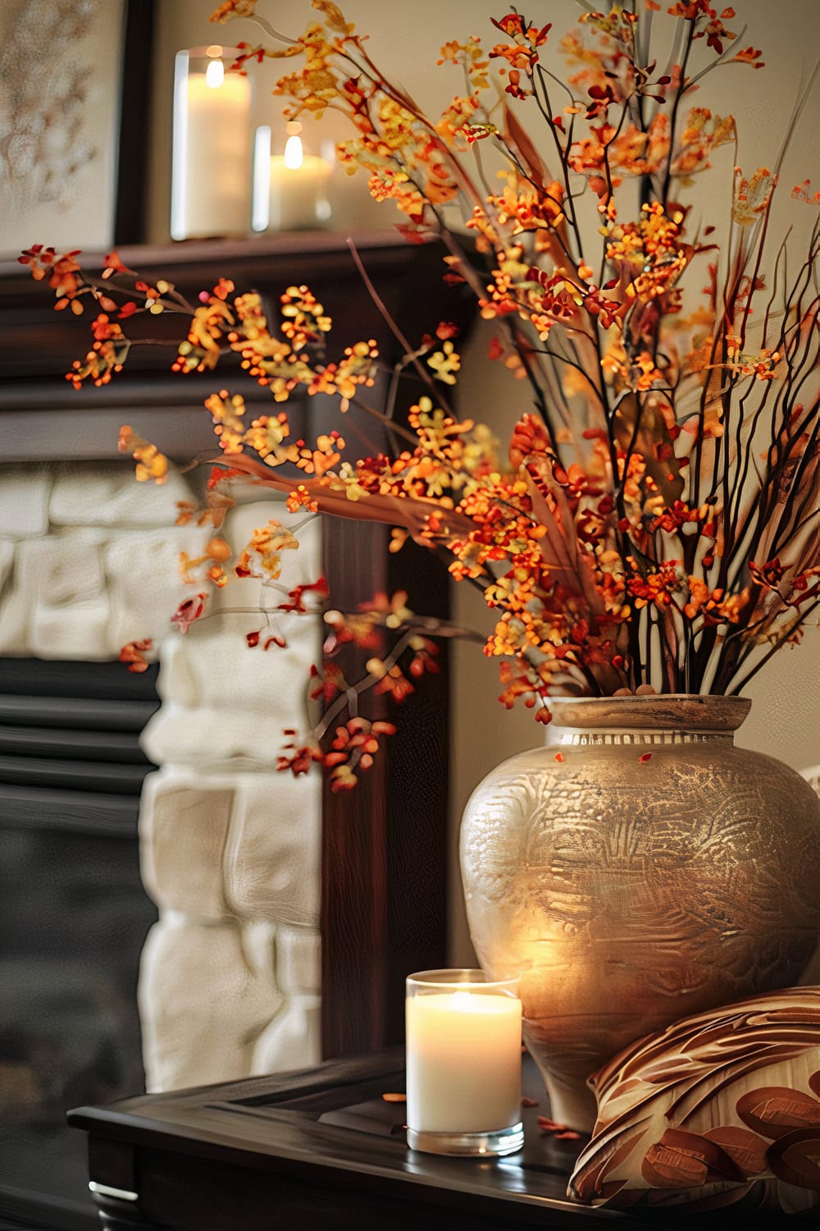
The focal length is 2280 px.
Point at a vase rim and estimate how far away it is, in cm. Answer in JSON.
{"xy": [653, 711], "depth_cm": 183.1}
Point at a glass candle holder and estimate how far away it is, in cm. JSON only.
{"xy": [211, 147], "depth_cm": 241.4}
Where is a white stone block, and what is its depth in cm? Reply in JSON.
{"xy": [231, 694], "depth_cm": 243.4}
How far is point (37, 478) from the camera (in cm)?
260.3
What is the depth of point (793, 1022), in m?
1.685
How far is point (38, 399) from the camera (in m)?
2.564
